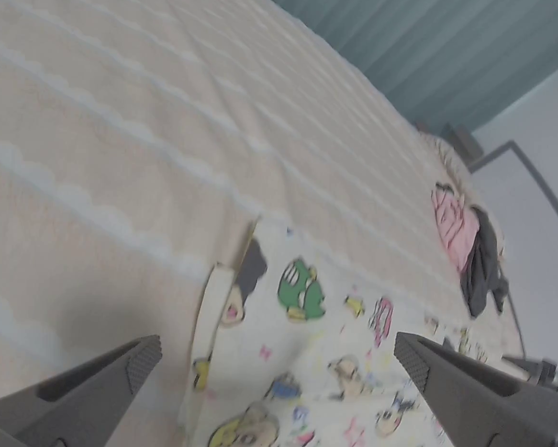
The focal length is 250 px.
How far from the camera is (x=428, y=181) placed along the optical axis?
2.404 feet

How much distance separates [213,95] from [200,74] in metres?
0.037

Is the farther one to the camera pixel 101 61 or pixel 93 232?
pixel 101 61

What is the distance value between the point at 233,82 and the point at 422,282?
405 millimetres

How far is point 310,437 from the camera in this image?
13.1 centimetres

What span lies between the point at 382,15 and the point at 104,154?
1.508 m

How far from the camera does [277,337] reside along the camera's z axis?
150 millimetres

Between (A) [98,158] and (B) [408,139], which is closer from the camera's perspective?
(A) [98,158]

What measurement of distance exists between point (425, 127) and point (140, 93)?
6.071ft

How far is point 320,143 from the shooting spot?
1.166 feet

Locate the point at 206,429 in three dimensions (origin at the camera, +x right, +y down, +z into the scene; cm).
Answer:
(-3.8, 10.8, 10.4)

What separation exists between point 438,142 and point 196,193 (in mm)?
1478

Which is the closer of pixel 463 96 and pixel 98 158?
pixel 98 158

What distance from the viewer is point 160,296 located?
0.440 feet

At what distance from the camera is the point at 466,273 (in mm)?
509

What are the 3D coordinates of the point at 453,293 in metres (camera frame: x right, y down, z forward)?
(0.359, 0.146, 0.436)

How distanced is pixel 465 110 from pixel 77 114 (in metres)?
2.041

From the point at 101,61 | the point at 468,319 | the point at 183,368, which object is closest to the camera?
the point at 183,368

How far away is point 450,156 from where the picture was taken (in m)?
1.129

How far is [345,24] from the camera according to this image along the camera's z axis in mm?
1069

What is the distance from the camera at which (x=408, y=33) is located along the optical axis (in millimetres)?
1052

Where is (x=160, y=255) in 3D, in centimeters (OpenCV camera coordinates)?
(-7.4, 2.0, 14.5)

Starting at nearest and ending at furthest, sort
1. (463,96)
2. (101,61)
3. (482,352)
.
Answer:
1. (101,61)
2. (482,352)
3. (463,96)
